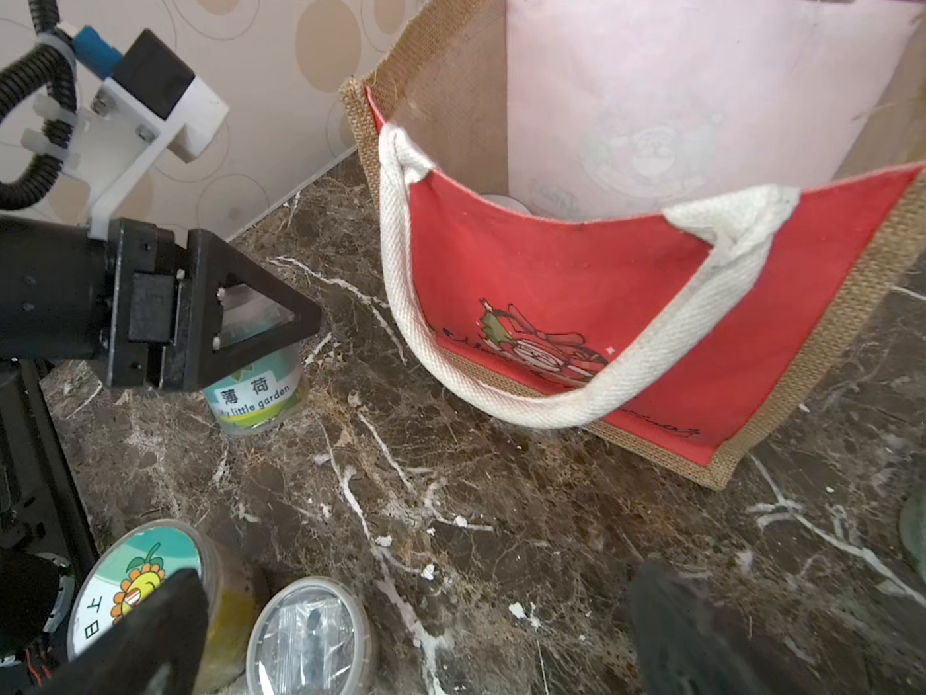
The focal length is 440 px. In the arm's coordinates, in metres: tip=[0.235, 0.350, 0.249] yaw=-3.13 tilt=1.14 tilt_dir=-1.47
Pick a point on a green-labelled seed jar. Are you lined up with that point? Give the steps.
Green-labelled seed jar: at (260, 395)
Spot straight below the gripper: (490, 670)
Error right in the picture: about -0.096 m
Error up in the picture: about 0.096 m
Picture right, in the arm's axes = (cos(yaw), sin(yaw)) = (cos(-3.13), sin(-3.13)) = (-1.000, -0.012)
Picture up, in the arm's axes = (-sin(yaw), cos(yaw)) = (0.012, -1.000)
Move = error right * picture right + error up * picture up = -0.096 * (-1.000, -0.012) + 0.096 * (0.012, -1.000) = (0.097, -0.095) m
Target = tip + move = (0.235, 0.350) + (0.097, -0.095) = (0.332, 0.255) m
Distance to move = sqrt(0.097^2 + (-0.095)^2) = 0.136 m
Lined up (within 0.02 m)? 0.136 >= 0.02, so no
